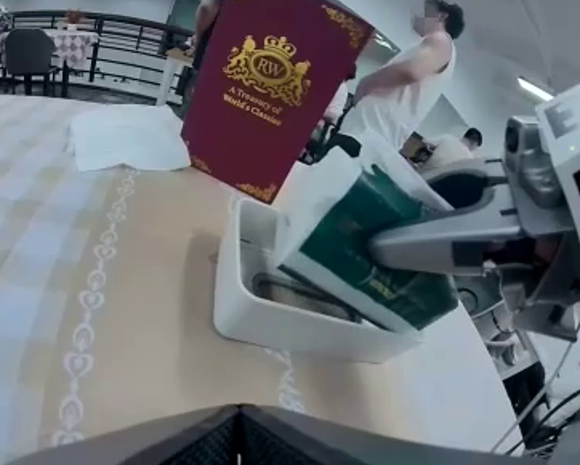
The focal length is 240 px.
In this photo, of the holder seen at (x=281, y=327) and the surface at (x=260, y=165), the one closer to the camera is the holder seen at (x=281, y=327).
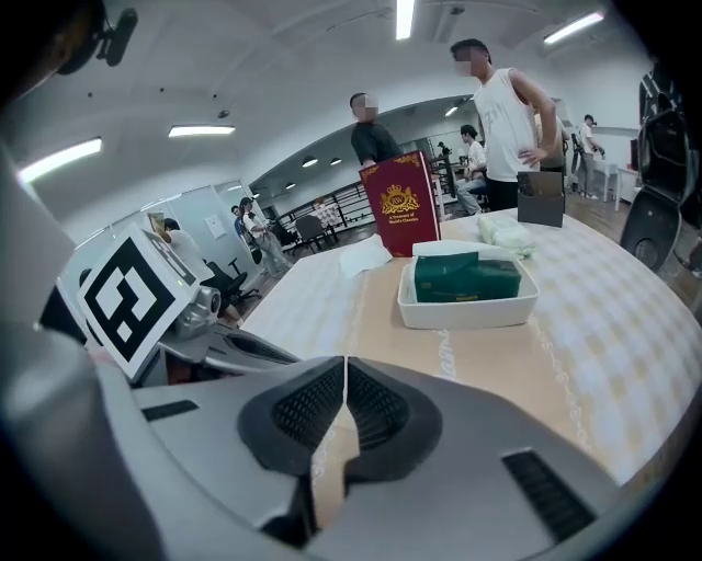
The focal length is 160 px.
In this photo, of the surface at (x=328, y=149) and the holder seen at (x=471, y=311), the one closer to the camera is the holder seen at (x=471, y=311).
